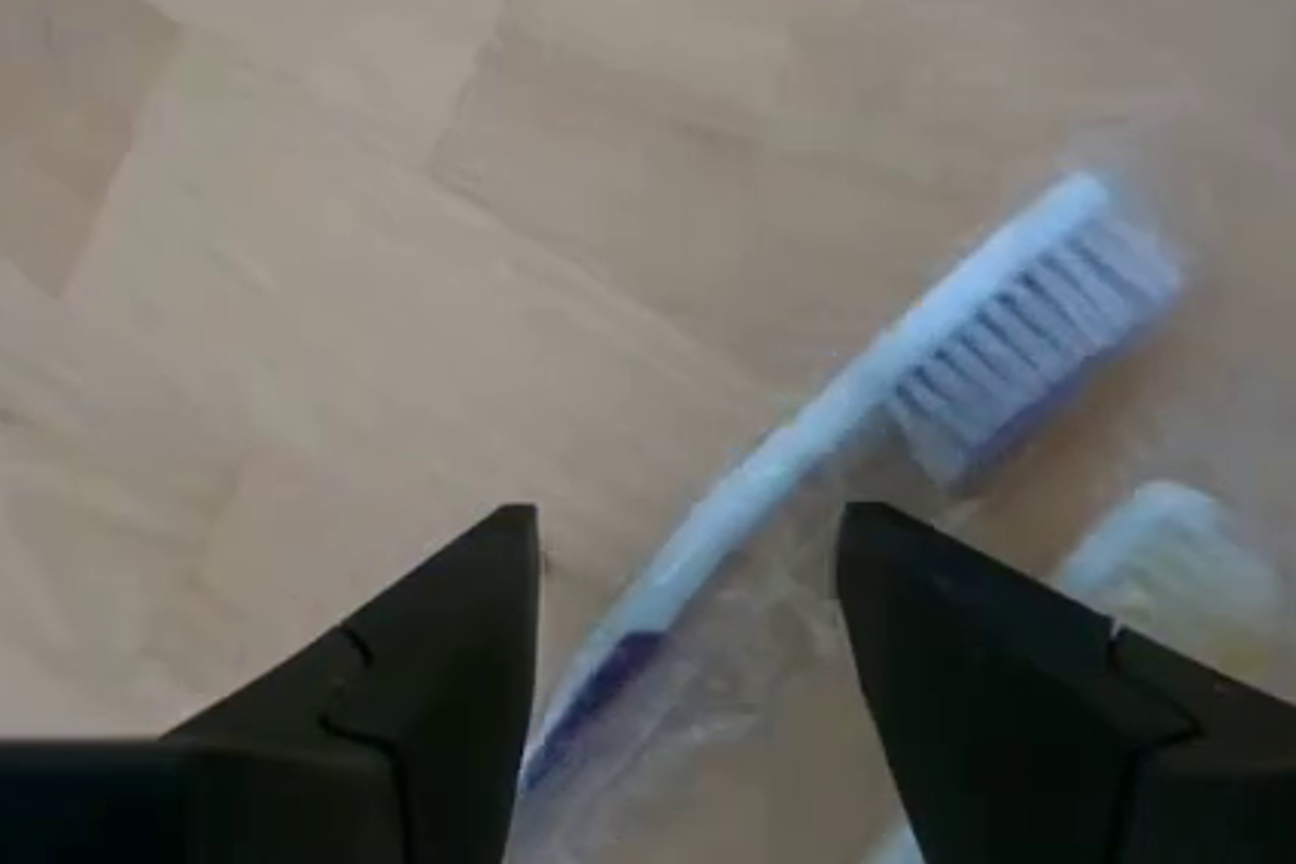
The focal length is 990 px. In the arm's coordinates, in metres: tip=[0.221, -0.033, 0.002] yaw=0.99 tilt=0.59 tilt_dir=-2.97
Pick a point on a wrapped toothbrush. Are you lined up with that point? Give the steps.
Wrapped toothbrush: pixel (838, 442)
Going straight down, the gripper lands at: (714, 535)
Error right in the image ≈ 0.014 m
Error up in the image ≈ 0.012 m
Image right, in the arm's axes = (cos(yaw), sin(yaw)) = (cos(0.99), sin(0.99)) = (0.549, 0.836)
Image up, in the arm's axes = (-sin(yaw), cos(yaw)) = (-0.836, 0.549)
Move = error right * image right + error up * image up = 0.014 * (0.549, 0.836) + 0.012 * (-0.836, 0.549) = (-0.002, 0.018) m
Goal = tip + move = (0.221, -0.033) + (-0.002, 0.018) = (0.219, -0.015) m
Length of the move = sqrt((-0.002)^2 + 0.018^2) = 0.018 m
Lined up (within 0.02 m)? 0.018 < 0.02, so yes
